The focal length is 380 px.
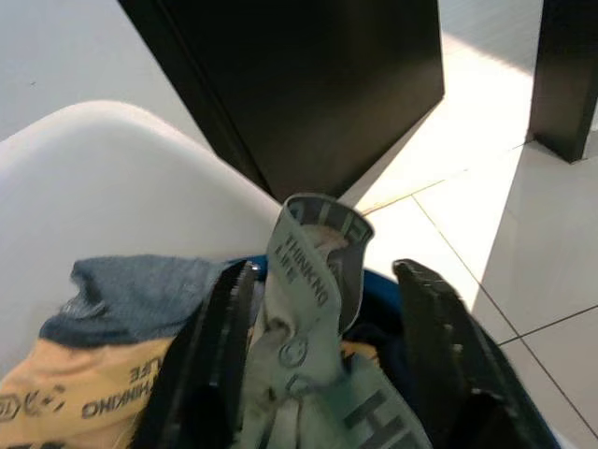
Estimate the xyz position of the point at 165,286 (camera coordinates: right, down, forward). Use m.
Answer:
(-0.081, 0.038, 0.230)

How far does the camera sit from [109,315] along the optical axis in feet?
0.743

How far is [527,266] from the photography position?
0.929 m

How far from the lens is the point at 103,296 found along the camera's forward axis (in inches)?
9.14

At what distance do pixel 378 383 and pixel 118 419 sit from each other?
0.151 meters

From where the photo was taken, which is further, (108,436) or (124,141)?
(124,141)

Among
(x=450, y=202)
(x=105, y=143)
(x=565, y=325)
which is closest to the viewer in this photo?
(x=105, y=143)

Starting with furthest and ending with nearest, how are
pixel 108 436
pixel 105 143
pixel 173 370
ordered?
pixel 105 143 → pixel 108 436 → pixel 173 370

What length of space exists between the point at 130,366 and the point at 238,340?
0.161m

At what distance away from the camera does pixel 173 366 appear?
0.074 m

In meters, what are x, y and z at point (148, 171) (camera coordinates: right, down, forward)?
(-0.129, -0.043, 0.322)

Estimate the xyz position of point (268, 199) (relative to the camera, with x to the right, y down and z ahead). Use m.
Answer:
(-0.030, -0.022, 0.356)

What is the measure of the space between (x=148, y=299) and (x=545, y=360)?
0.852 metres

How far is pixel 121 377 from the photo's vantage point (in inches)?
8.30

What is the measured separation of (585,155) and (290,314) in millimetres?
1243

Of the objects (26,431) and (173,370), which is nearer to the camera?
(173,370)

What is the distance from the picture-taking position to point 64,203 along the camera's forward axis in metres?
0.305

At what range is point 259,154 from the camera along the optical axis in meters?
0.893

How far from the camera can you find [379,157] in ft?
4.146

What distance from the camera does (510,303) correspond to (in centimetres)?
88.2

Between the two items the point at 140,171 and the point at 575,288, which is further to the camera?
the point at 575,288

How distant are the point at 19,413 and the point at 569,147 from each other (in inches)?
50.43

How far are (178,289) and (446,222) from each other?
100.6 centimetres
